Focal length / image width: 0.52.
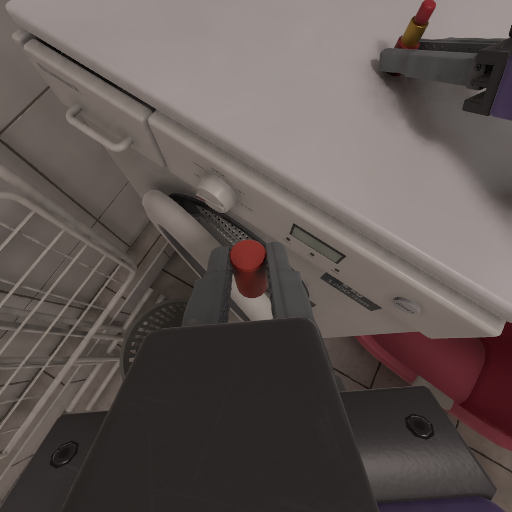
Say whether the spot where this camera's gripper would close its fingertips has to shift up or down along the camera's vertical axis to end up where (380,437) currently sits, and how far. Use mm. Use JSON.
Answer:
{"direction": "down", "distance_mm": 33}

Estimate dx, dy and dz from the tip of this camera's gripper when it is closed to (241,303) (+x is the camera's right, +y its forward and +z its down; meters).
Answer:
(-0.016, 0.224, 0.067)

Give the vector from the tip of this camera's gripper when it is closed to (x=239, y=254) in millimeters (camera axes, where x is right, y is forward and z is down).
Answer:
(-5, -15, -1)

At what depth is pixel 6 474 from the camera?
31.19 inches

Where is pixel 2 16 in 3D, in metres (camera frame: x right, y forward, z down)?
(-0.361, 0.396, -0.341)

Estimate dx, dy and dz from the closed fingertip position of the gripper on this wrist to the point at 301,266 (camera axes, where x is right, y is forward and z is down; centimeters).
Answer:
(7.2, 24.6, 1.5)

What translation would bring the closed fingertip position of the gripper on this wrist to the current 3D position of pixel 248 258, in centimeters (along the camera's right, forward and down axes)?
(0.0, -1.6, 0.1)

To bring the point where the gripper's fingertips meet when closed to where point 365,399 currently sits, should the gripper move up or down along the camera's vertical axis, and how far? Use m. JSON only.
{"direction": "down", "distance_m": 0.029}

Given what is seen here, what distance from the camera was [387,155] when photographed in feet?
0.846

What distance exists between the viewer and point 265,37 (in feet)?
0.979

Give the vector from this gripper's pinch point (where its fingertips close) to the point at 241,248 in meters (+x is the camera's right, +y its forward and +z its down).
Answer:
(-0.004, -0.013, -0.005)

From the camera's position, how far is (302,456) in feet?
0.096

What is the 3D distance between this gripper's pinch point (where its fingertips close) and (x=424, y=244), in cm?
15.9

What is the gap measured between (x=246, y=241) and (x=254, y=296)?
0.042m

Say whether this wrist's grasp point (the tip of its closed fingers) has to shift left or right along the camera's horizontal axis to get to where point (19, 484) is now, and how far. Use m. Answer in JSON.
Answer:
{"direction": "left", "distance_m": 0.037}

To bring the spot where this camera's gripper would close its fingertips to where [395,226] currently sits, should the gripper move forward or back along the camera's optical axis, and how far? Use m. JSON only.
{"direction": "forward", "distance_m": 0.068}

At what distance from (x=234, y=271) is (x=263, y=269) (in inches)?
0.65

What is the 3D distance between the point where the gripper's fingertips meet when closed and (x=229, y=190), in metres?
0.153

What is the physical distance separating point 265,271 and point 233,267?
0.069 feet

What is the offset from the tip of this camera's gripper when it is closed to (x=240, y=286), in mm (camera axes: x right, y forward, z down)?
(-5, 3, 18)
